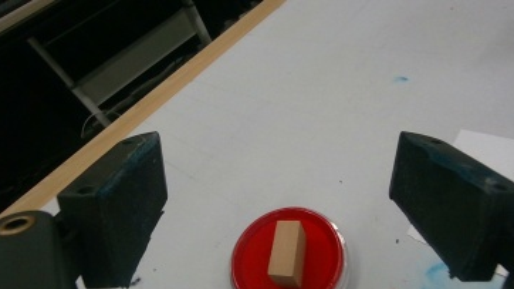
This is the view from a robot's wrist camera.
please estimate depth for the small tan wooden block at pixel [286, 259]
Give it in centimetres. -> 17.7
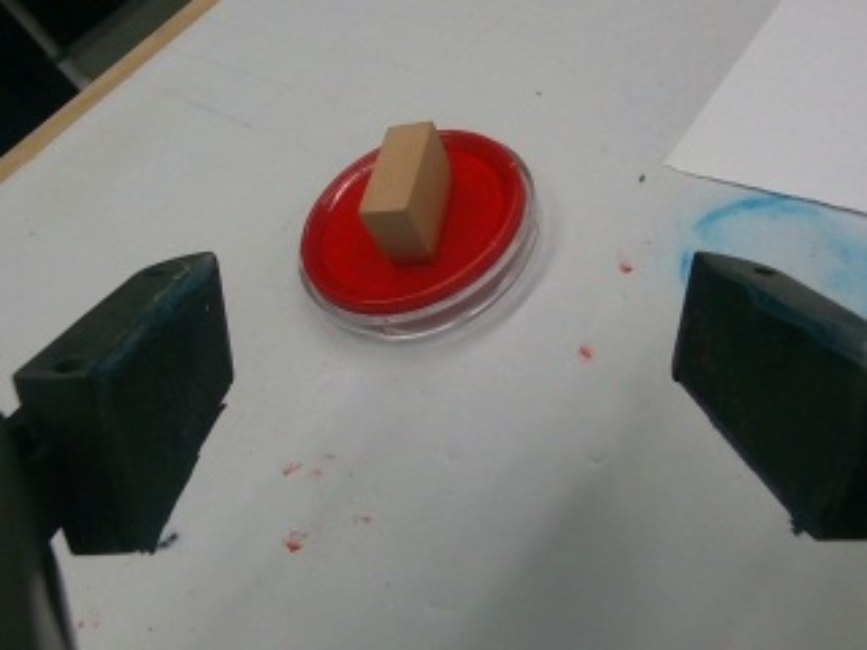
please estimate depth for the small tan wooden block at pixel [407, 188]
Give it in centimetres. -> 16.1
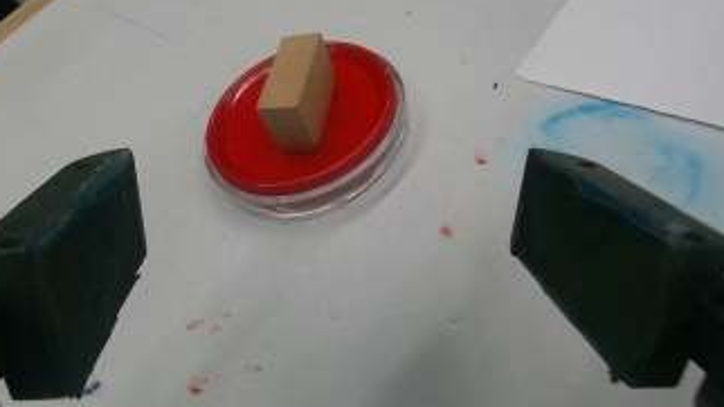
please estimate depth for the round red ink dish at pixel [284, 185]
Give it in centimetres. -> 16.8
